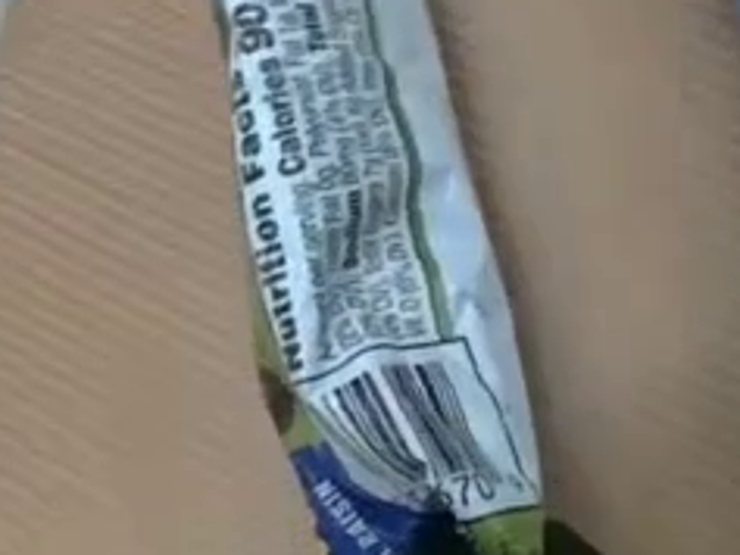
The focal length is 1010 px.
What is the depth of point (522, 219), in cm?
13.1
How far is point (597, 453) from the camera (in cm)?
12.6
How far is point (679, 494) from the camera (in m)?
0.123
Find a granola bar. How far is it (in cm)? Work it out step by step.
Location: (366, 307)
Endpoints: (256, 343), (504, 294)
Apparent size = √((504 - 256)² + (343 - 294)²) = 253 px
Real size ≈ 2.6 cm
Depth = focal length · real size / apparent size = 1010 · 2.6 / 253 = 10.4 cm
